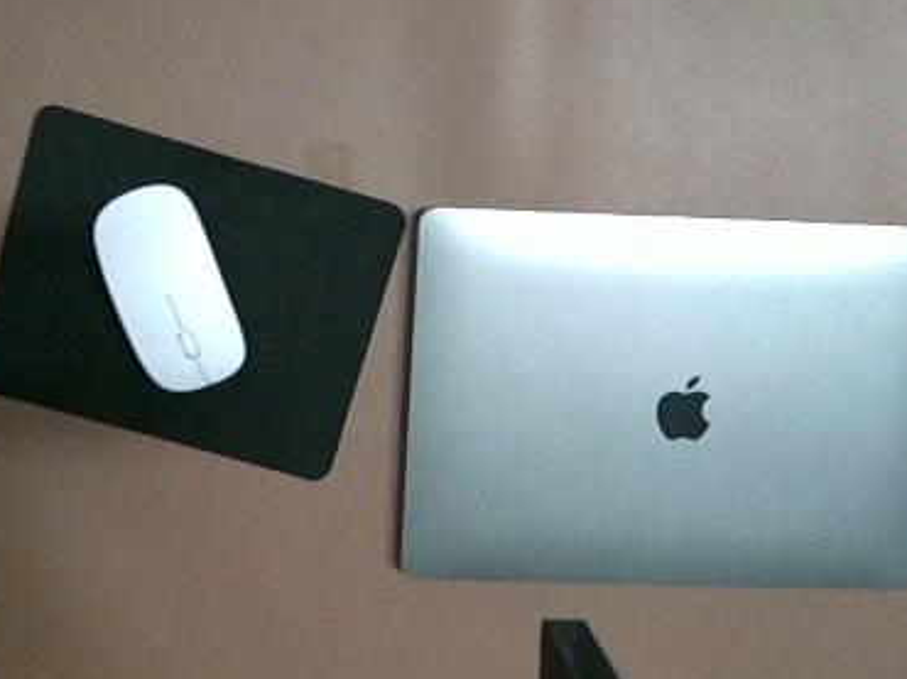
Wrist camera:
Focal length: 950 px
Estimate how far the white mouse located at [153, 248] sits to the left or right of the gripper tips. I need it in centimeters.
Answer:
left: 8.1 centimeters
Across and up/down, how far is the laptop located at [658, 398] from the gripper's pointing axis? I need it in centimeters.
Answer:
right: 19.4 centimeters, then down: 3.3 centimeters
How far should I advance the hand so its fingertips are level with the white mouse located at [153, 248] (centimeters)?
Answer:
34.1 centimeters
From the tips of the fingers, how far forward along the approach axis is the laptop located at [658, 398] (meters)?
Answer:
0.362 meters
